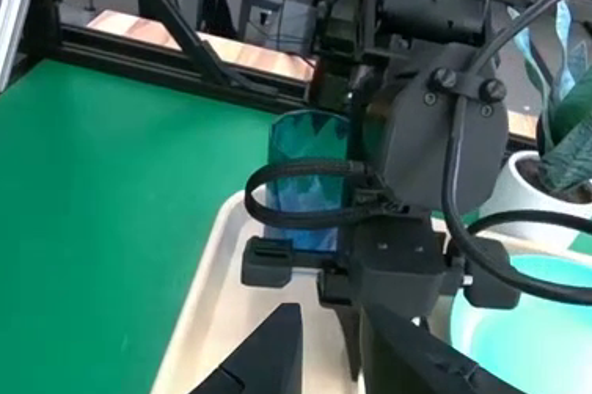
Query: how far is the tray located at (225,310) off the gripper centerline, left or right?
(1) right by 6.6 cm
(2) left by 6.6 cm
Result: (2) left by 6.6 cm
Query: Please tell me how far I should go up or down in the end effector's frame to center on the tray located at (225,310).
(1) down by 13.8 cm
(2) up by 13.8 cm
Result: (1) down by 13.8 cm
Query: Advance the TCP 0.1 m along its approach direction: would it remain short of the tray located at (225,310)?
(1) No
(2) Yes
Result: (2) Yes
